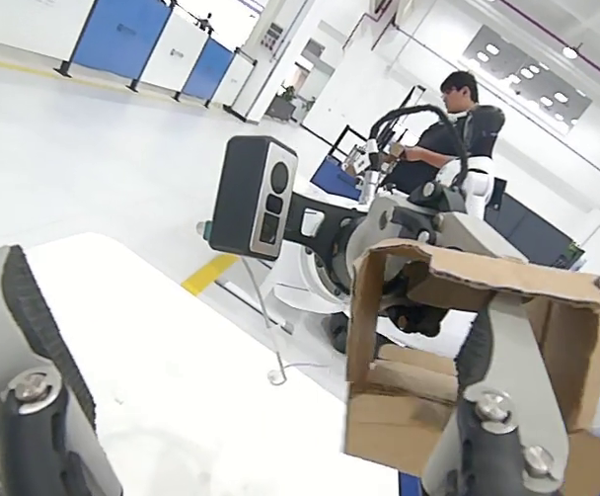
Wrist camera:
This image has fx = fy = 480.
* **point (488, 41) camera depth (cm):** 720
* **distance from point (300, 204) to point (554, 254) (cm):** 606
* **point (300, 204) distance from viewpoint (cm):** 33
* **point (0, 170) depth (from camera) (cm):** 218
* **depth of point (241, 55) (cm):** 662
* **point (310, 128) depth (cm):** 741
